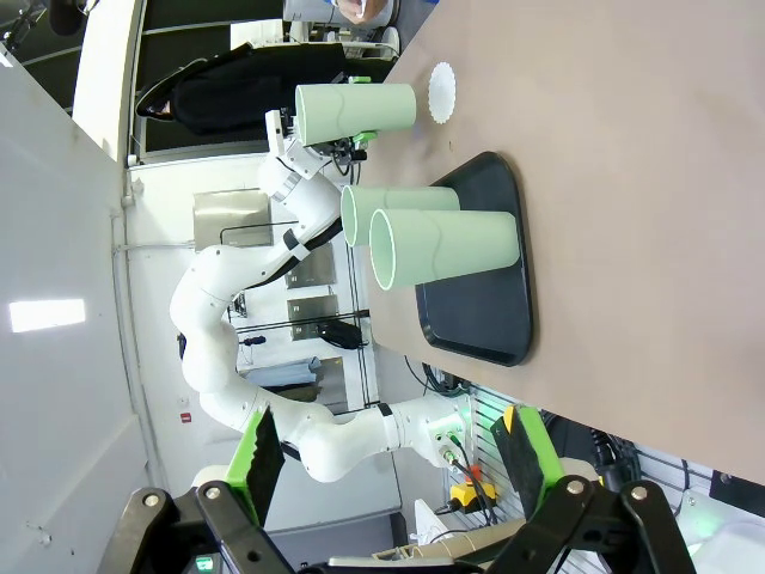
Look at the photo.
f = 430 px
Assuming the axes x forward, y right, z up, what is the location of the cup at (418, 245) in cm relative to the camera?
(42.8, 3.5, 5.3)

